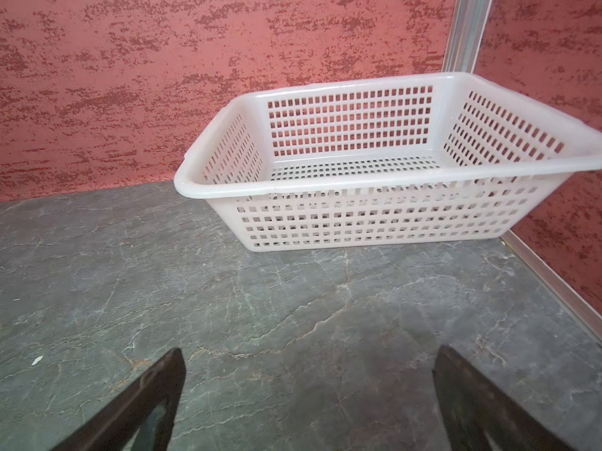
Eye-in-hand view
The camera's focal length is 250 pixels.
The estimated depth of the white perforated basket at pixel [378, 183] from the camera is 181 millimetres.
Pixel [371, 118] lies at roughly 387 millimetres from the camera.
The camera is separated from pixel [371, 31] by 357 millimetres.
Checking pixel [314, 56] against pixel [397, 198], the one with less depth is pixel [397, 198].
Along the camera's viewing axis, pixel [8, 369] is 220 millimetres out.
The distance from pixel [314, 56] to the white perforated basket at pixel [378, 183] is 280 millimetres.
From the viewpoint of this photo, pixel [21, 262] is 320 millimetres away.
